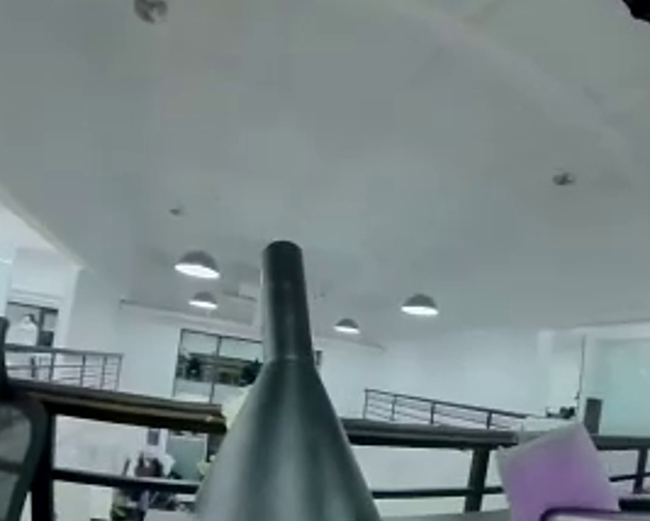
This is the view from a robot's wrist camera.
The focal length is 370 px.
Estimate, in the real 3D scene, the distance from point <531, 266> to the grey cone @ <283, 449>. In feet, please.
16.7
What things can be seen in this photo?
A grey funnel-shaped object, a pinkish-purple item, dark railings, hanging lamps, windows and a white ceiling.
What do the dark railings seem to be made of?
Painted metal, it seems
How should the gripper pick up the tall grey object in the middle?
Close the gripper gently around its narrow upper neck and lift it straight up.
